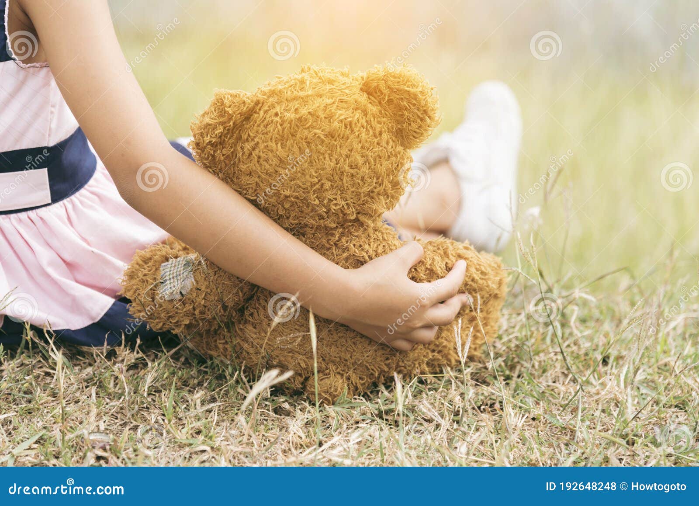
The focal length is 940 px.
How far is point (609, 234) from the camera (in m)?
1.250
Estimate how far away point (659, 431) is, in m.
0.760
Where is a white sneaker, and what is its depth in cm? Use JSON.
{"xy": [483, 165], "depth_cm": 108.6}
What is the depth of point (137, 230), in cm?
85.4
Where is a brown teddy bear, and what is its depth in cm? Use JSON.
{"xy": [324, 206], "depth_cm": 70.7}
